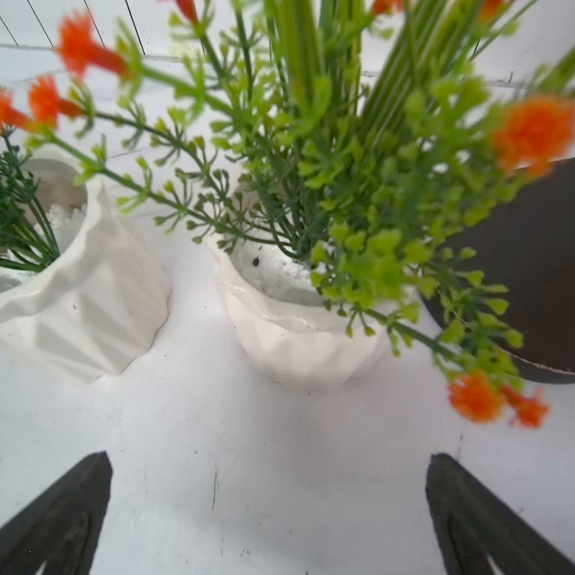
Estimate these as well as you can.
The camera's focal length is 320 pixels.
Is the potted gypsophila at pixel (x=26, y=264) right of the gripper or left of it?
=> left
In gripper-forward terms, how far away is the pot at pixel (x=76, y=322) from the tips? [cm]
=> 5.6 cm
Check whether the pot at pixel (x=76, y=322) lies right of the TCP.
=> no
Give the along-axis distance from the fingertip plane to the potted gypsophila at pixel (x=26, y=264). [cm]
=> 6.7 cm
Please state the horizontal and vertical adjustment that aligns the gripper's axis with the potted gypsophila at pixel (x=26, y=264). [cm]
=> left by 10.7 cm, up by 3.3 cm
